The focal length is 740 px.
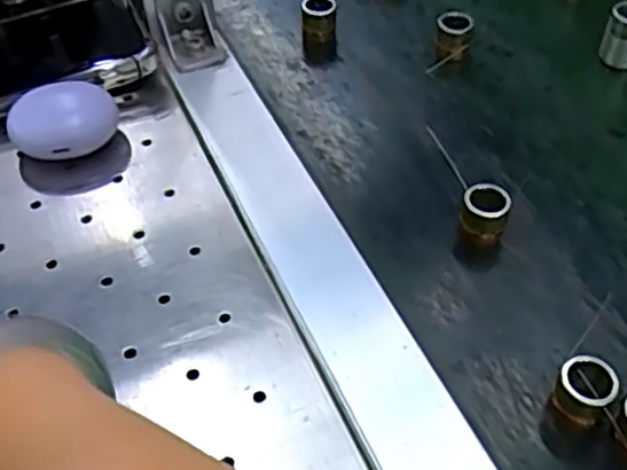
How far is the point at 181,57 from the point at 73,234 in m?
0.13

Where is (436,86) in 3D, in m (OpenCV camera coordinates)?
(0.069, -0.083, 0.414)

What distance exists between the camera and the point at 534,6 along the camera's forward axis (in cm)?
48.6

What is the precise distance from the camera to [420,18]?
1.507 feet

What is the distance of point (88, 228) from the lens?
348 millimetres

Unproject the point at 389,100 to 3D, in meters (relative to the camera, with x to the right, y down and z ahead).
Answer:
(0.042, -0.074, 0.408)

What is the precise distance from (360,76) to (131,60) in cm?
12.8

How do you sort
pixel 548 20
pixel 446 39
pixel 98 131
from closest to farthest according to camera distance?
pixel 98 131, pixel 446 39, pixel 548 20

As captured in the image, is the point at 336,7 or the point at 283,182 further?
the point at 336,7

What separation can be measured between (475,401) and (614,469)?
5.4cm

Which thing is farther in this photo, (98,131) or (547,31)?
(547,31)

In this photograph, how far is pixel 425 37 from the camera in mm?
446

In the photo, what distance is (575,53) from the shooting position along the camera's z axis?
0.45m

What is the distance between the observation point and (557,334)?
0.30 m

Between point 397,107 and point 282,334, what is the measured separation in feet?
0.53

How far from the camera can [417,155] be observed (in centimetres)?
37.3

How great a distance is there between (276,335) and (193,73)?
0.618 ft

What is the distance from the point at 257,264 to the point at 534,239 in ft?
0.43

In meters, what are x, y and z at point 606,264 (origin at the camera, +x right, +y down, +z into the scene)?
(0.133, 0.013, 0.335)

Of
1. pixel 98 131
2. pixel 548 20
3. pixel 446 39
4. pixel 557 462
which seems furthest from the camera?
pixel 548 20

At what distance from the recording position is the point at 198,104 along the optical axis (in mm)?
407

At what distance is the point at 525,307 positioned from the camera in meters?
0.32

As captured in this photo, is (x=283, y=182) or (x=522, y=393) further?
(x=283, y=182)
